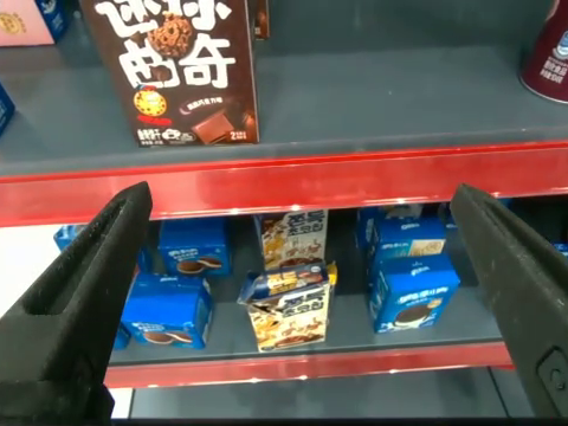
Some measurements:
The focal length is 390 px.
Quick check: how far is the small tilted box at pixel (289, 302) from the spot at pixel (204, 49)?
Close to 34.0 cm.
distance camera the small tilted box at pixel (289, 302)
Around 47.2 cm.
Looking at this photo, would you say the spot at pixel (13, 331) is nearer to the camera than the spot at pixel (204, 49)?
yes
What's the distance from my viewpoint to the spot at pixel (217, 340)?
It's 55.9 cm away.
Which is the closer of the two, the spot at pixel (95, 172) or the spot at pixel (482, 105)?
The spot at pixel (95, 172).
